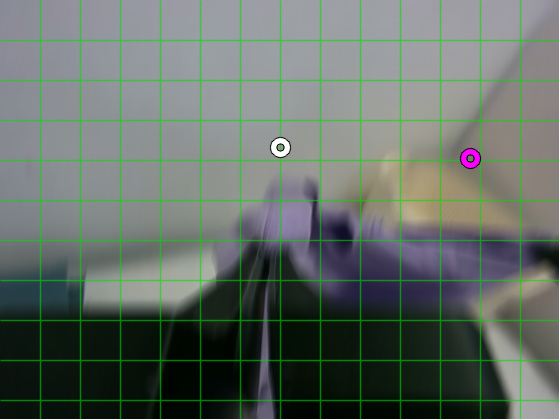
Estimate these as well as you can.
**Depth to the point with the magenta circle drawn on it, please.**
approximately 0.829m

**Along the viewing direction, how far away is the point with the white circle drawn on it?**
approximately 0.636m

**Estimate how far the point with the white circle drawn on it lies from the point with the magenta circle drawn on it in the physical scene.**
approximately 0.512m

